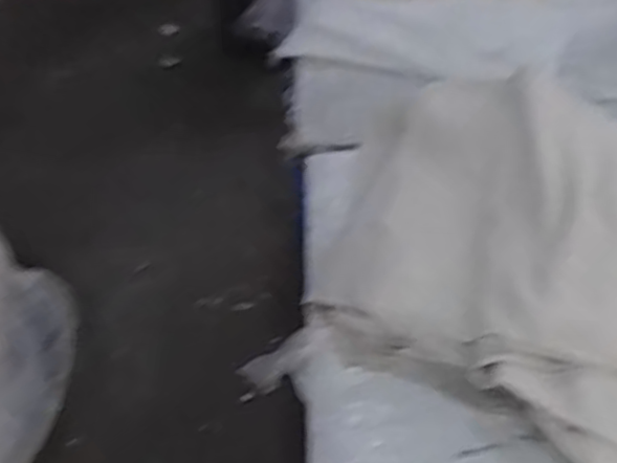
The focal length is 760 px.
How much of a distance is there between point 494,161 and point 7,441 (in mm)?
1000

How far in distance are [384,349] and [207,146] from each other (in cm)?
133.4

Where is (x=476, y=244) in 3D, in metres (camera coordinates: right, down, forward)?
(0.228, 0.016, 1.028)

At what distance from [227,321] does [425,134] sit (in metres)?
0.865

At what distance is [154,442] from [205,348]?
238 mm

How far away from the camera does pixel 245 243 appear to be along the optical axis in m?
1.982

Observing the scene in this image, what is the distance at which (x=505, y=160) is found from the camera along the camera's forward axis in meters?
1.066

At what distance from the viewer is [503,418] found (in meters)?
0.936

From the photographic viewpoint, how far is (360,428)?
0.950 meters

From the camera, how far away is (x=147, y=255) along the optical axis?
2.017 meters

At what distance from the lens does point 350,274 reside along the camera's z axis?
108.5 centimetres

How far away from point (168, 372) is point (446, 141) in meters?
0.937

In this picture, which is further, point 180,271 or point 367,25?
point 180,271

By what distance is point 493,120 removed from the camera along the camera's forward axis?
1104mm

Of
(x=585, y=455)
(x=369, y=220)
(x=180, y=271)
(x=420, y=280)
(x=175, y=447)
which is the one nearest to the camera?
(x=585, y=455)

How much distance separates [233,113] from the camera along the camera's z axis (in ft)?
7.426

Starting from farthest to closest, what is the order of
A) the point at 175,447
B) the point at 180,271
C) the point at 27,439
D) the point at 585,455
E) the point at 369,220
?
the point at 180,271 > the point at 175,447 > the point at 27,439 > the point at 369,220 > the point at 585,455

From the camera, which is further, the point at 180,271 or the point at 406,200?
the point at 180,271

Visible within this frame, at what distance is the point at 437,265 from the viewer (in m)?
1.037

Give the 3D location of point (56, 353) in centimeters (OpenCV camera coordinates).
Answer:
(-53.3, 25.5, 162.3)

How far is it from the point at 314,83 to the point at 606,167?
0.580m

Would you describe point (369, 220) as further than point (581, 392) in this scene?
Yes

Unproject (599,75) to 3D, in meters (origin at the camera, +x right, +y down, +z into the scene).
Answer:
(0.542, -0.290, 1.382)
